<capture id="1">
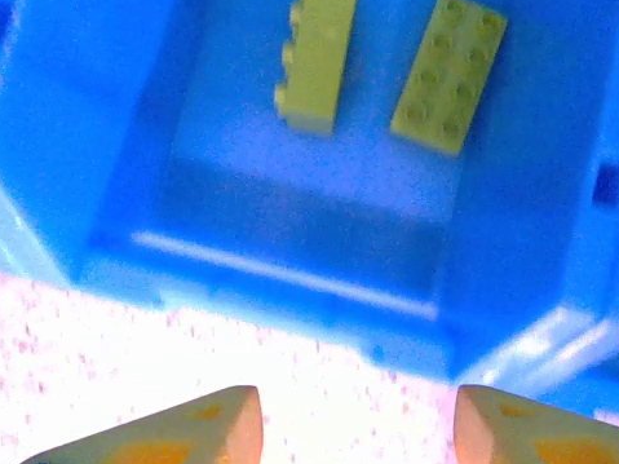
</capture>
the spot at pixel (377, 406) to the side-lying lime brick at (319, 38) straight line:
6.2 in
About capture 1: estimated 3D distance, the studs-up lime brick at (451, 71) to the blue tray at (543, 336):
5.1 in
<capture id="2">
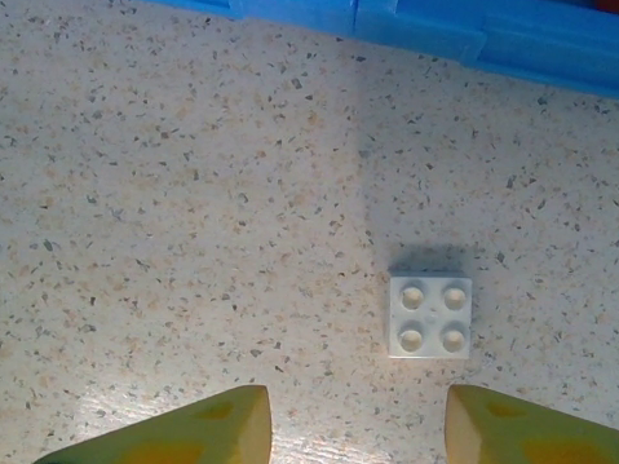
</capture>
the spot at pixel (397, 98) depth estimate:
8.1 in
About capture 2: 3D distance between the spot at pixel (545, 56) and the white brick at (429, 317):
4.0 in
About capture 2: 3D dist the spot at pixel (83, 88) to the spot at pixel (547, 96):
7.6 in
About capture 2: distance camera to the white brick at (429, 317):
7.5 in
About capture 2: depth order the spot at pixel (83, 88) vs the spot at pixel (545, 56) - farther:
the spot at pixel (83, 88)
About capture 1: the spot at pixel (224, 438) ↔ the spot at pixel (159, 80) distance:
6.2 in
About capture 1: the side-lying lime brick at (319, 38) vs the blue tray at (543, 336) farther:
the side-lying lime brick
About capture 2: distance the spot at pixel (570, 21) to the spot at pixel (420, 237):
3.8 in
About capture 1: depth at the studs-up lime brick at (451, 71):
8.3 in
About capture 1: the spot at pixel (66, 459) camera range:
2.7 in
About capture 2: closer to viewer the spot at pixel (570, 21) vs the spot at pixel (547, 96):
the spot at pixel (570, 21)
